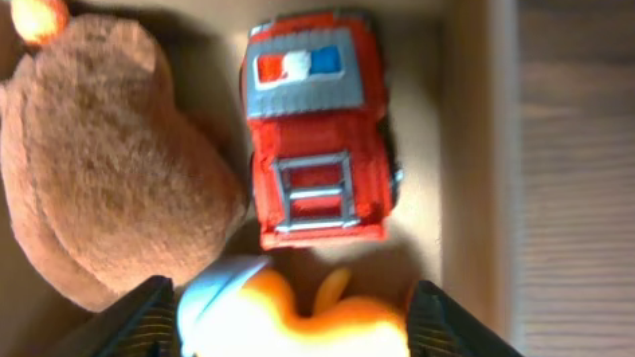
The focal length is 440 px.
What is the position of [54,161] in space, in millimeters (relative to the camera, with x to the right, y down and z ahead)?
(-85, -5, 134)

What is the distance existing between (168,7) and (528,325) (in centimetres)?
21.2

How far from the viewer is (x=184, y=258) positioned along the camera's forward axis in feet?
0.505

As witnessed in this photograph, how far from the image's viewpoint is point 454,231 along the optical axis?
0.634ft

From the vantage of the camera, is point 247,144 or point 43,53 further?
point 247,144

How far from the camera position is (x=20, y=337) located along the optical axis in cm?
17.7

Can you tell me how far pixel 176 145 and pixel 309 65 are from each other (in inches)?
2.25

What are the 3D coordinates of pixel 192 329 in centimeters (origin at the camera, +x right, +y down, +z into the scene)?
(-5.0, 6.0, 17.3)

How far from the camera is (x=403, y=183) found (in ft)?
0.693

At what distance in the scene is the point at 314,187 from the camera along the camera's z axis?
0.154m

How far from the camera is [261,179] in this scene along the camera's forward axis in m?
0.158

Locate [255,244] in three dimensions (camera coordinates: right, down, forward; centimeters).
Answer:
(-3.1, 3.3, 21.6)

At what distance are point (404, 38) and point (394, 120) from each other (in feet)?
0.130

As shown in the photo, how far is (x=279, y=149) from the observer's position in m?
0.153

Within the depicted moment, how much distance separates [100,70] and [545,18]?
7.67 inches

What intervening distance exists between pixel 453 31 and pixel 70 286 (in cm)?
17.5

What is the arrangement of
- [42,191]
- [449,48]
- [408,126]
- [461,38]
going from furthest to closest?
[408,126], [449,48], [461,38], [42,191]

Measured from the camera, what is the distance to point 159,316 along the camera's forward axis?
0.090 meters

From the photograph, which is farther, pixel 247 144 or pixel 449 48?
pixel 247 144

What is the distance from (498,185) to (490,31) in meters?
0.042

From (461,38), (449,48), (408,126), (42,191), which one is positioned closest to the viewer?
(42,191)

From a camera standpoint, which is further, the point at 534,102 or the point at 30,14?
the point at 534,102

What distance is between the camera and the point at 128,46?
15.6 cm
